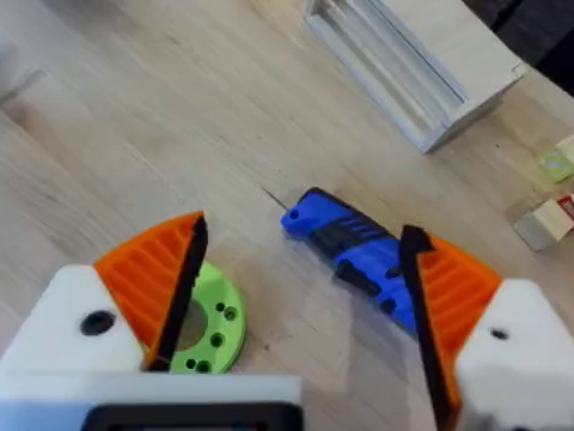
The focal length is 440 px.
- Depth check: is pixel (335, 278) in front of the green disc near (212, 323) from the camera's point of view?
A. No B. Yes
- A. No
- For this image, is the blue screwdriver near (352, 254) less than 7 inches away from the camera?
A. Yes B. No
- B. No
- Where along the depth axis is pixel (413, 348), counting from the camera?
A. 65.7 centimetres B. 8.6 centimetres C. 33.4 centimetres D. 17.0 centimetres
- C. 33.4 centimetres
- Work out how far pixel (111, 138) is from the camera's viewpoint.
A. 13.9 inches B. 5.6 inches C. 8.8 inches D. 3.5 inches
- A. 13.9 inches
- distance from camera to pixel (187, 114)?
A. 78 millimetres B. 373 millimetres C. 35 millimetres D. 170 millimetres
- B. 373 millimetres
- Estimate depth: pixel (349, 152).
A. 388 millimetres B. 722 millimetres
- A. 388 millimetres
